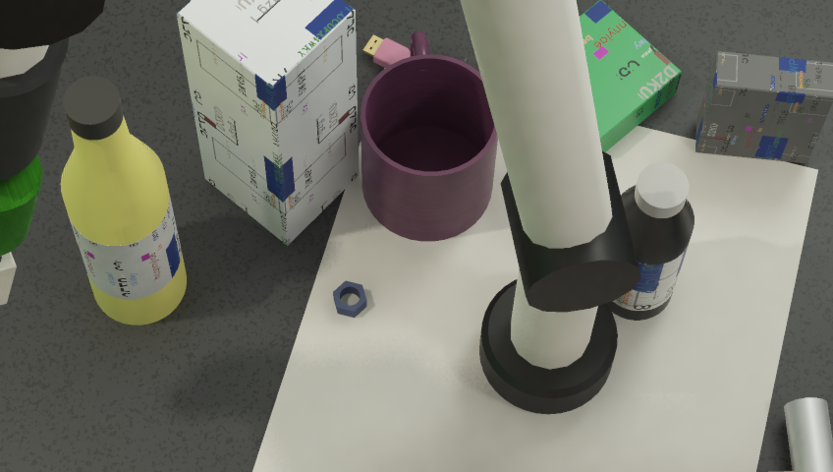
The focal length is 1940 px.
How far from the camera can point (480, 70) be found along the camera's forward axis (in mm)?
881

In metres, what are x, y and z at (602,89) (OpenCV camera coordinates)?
(0.122, -0.096, 1.271)

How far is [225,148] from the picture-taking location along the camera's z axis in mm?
1198

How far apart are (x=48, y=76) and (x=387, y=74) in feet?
1.456

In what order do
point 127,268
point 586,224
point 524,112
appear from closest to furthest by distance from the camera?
point 524,112 → point 586,224 → point 127,268

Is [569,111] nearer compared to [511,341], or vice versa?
[569,111]

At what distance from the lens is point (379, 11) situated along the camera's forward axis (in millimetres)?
1331

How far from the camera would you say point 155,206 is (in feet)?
3.637

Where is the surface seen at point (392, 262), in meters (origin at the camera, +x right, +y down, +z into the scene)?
(-0.015, 0.017, 1.246)

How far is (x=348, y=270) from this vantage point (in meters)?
1.243

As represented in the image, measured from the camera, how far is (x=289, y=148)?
3.762 ft

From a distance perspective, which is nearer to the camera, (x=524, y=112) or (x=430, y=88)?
(x=524, y=112)

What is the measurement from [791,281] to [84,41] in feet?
1.635

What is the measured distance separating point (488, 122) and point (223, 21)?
21.3 cm

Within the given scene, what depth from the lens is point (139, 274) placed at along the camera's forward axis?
3.810 ft

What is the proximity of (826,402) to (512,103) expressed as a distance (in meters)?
0.404

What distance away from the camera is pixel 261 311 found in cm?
123.1
